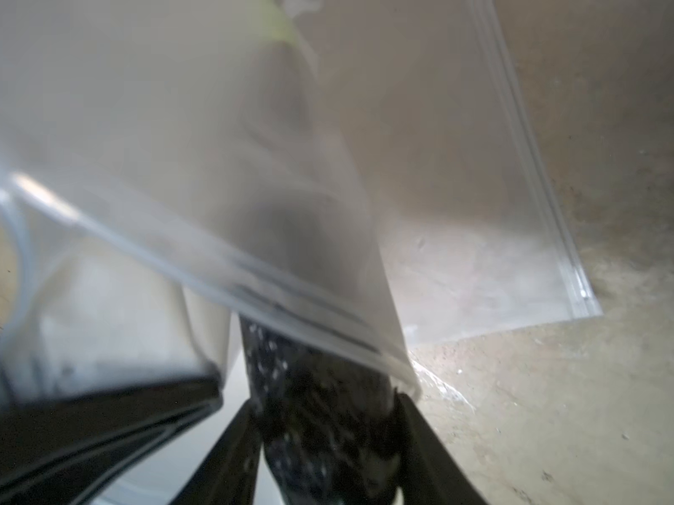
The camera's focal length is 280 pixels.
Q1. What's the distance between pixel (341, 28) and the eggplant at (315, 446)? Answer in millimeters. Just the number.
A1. 205

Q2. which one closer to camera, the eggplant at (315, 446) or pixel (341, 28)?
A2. eggplant at (315, 446)

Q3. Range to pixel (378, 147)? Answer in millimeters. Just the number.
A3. 184

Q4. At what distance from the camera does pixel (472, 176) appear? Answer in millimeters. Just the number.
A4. 171

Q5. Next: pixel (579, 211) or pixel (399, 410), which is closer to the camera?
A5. pixel (399, 410)

